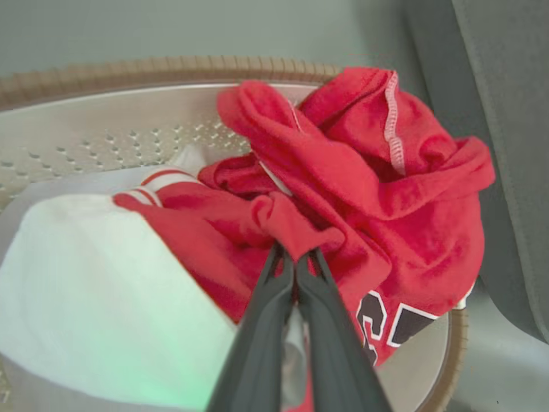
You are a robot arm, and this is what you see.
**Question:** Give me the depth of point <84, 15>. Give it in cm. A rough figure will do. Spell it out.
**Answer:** twenty-eight centimetres

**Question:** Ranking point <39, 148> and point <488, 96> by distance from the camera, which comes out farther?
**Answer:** point <488, 96>

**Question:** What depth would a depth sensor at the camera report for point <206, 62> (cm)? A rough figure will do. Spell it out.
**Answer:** fifteen centimetres

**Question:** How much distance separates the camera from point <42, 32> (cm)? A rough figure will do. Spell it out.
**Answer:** twenty-six centimetres

